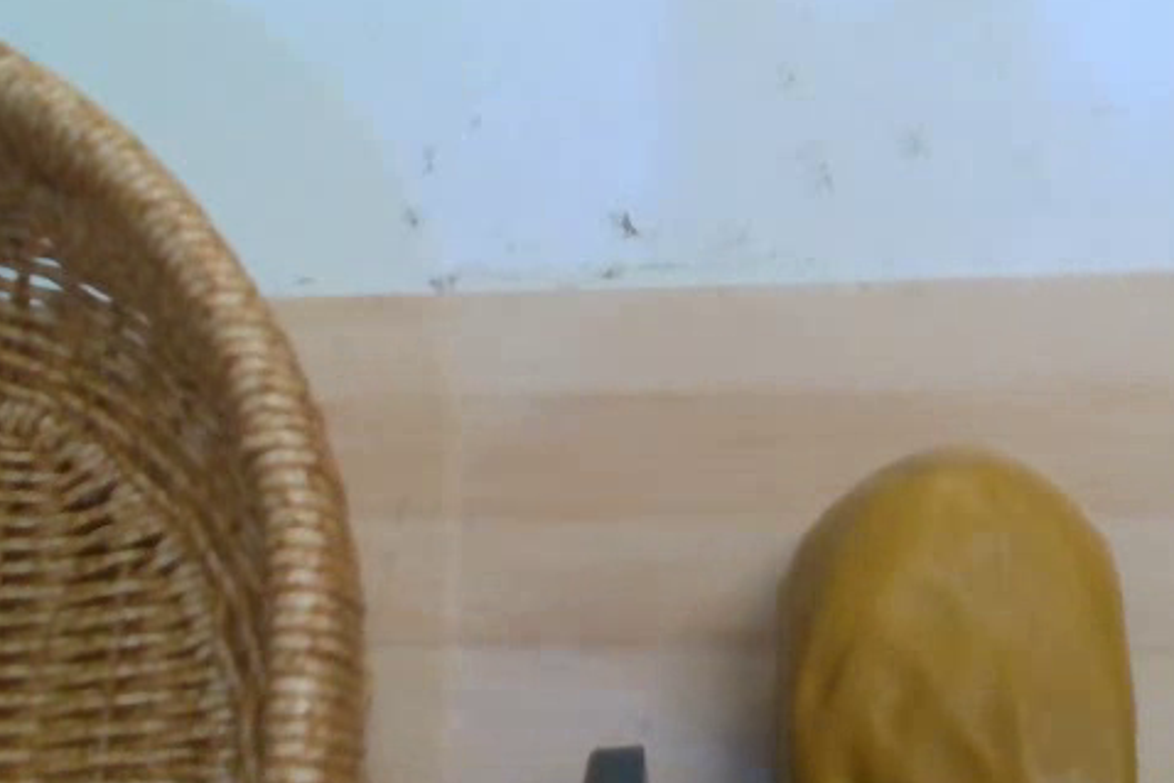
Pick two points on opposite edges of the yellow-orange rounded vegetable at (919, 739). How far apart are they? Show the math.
Actual size ≈ 4.8 cm
Endpoints: (780, 748), (1133, 726)
Apparent size = √((1133 - 780)² + (748 - 726)²) = 354 px
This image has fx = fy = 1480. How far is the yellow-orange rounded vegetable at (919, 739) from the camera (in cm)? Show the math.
Distance = focal length · actual size / apparent size = 1480 · 4.8 / 354 = 20.1 cm
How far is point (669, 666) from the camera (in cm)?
26.8
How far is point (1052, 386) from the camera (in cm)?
27.8
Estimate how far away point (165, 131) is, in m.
0.323
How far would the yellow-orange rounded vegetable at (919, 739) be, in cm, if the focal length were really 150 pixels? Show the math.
Distance = focal length · actual size / apparent size = 150 · 4.8 / 354 = 2.0 cm
